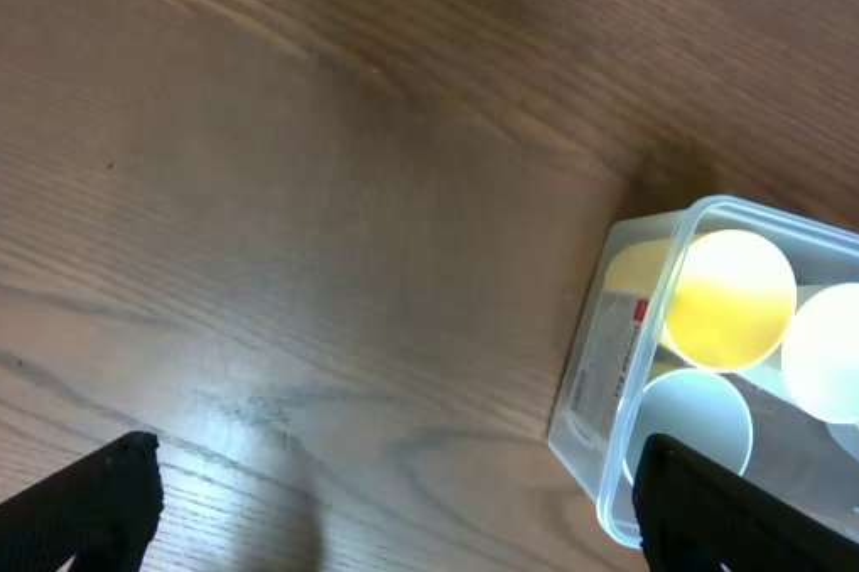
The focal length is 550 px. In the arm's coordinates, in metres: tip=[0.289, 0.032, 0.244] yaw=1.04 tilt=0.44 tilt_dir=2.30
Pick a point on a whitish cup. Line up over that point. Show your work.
Whitish cup: at (849, 338)
Spot straight below the gripper: (331, 304)
Gap right in the image: about 0.277 m
Gap up in the image: about -0.010 m
Image right, in the arm's axes = (cos(yaw), sin(yaw)) = (cos(1.04), sin(1.04)) = (0.506, 0.862)
Image up, in the arm's axes = (-sin(yaw), cos(yaw)) = (-0.862, 0.506)
Move = gap right * image right + gap up * image up = 0.277 * (0.506, 0.862) + (-0.010) * (-0.862, 0.506) = (0.149, 0.234) m
Goal = tip + move = (0.289, 0.032) + (0.149, 0.234) = (0.438, 0.266) m
Length of the move = sqrt(0.149^2 + 0.234^2) = 0.277 m
Already lined up (within 0.02 m)? 0.277 >= 0.02, so no
